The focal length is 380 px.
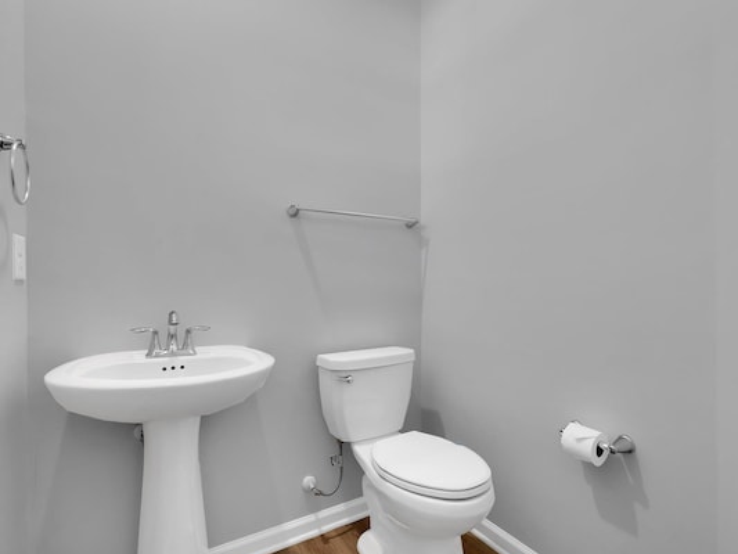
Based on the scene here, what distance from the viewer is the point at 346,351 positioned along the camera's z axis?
5.56ft

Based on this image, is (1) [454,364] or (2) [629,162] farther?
(1) [454,364]

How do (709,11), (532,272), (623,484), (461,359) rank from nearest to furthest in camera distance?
(709,11) < (623,484) < (532,272) < (461,359)

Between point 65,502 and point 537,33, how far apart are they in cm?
220

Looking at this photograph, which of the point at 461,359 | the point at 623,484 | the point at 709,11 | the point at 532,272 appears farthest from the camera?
the point at 461,359

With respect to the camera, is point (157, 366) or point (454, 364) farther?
point (454, 364)

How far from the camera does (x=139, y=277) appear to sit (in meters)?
1.33

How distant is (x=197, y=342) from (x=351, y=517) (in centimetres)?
102

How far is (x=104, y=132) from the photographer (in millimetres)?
1299

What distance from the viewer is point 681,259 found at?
953 mm

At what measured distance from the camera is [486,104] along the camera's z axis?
155cm

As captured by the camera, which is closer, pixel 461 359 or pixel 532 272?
pixel 532 272

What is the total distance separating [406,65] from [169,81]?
3.51 feet

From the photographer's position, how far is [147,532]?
116cm

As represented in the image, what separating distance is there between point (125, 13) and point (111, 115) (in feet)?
1.16

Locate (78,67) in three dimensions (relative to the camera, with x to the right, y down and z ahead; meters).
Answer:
(-0.92, -0.66, 1.27)

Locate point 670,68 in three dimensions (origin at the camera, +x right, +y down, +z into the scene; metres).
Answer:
(0.80, -0.55, 0.98)

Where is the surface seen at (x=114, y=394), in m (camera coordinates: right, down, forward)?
(-0.61, 0.28, 0.95)

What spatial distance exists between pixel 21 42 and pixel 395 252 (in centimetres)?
144

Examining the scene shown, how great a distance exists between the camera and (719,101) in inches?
35.0

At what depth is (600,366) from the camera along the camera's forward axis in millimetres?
1135

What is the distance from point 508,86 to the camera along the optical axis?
145 centimetres

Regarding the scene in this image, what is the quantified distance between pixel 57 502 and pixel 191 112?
52.9 inches
